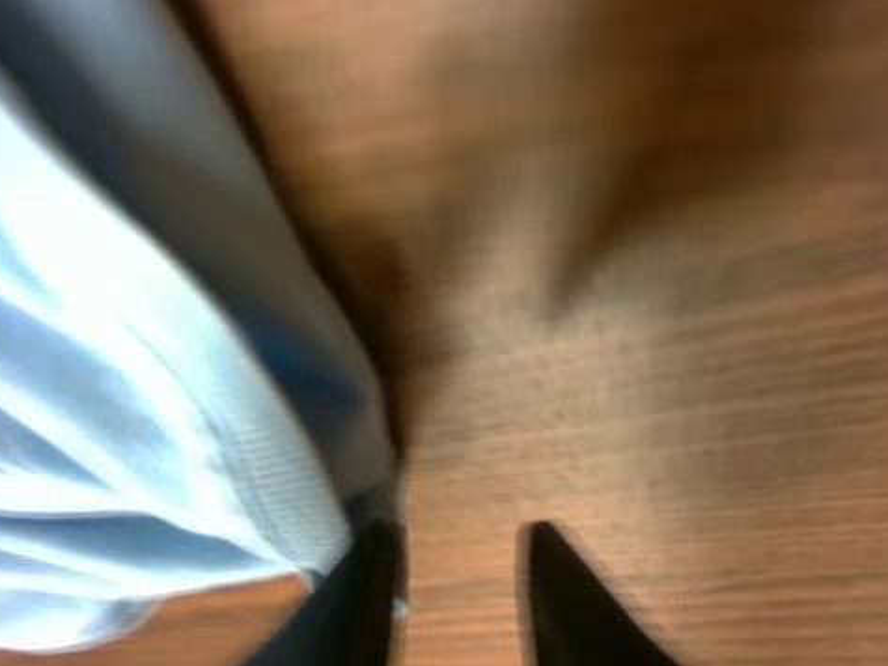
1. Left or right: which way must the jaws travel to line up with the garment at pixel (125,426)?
left
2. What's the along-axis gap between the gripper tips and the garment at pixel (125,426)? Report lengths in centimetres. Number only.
2.5
